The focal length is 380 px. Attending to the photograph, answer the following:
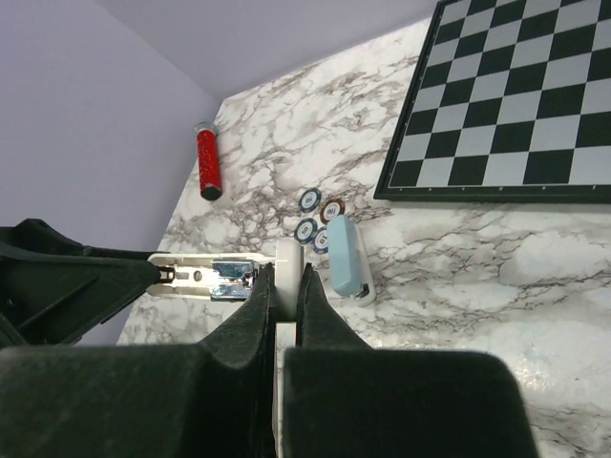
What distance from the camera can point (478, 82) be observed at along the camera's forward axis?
41.8 centimetres

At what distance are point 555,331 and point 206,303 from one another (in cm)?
47.4

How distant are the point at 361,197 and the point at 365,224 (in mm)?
42

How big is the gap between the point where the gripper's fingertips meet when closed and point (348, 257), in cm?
25.3

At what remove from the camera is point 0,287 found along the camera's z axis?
21.2 centimetres

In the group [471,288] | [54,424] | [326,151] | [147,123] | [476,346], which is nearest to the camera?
[54,424]

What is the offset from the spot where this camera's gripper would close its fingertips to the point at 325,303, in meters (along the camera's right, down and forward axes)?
(0.011, 0.001, -0.042)

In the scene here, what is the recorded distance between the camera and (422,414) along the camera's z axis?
31mm

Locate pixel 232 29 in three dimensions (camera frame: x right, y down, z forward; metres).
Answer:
(-0.144, -0.385, 0.709)

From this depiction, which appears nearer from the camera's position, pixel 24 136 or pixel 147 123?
pixel 24 136

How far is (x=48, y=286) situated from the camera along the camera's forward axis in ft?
0.72

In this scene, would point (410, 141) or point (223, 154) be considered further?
point (223, 154)

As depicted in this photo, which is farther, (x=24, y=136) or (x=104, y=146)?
(x=104, y=146)

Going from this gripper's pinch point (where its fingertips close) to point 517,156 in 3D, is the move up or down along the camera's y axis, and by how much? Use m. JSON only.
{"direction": "up", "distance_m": 0.090}

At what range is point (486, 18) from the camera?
45.2cm

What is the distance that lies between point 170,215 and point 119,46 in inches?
14.42

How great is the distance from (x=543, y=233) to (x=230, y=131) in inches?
25.71

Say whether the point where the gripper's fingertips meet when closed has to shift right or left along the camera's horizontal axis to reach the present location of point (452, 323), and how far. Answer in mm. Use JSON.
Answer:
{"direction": "right", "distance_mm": 139}

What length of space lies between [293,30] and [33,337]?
0.63 meters

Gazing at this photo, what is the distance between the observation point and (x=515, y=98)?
1.246 feet

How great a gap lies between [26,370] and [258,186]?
62.6cm

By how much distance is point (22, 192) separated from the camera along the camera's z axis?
656 mm

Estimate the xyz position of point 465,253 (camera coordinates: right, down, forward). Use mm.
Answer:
(154, 22, 366)

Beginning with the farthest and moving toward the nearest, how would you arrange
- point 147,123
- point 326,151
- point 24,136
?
point 147,123
point 24,136
point 326,151

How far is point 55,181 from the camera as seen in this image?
0.69 metres

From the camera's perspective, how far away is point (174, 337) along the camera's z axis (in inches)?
24.36

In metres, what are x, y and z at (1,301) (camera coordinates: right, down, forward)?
(-0.174, 0.040, 0.210)
